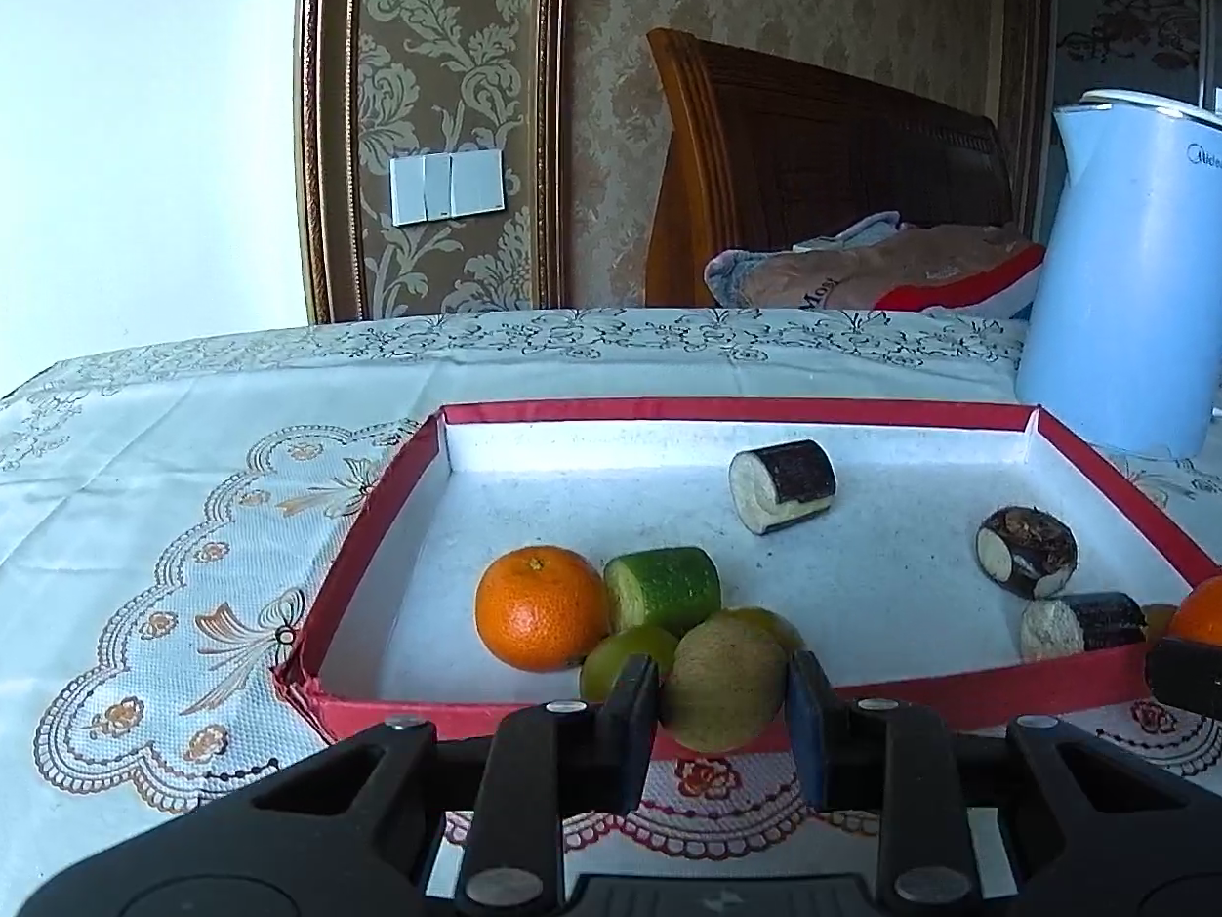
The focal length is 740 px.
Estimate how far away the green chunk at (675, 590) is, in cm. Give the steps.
Actual size ≈ 3.6 cm
Edges: (609, 600), (719, 585)
Size in pixels = √((719 − 609)² + (600 − 585)²) = 111 px
Distance = focal length × actual size ÷ size in pixels = 740 × 3.6 ÷ 111 = 24.0 cm
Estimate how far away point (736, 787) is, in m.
0.198
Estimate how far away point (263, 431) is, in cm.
38.6
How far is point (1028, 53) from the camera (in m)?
2.509
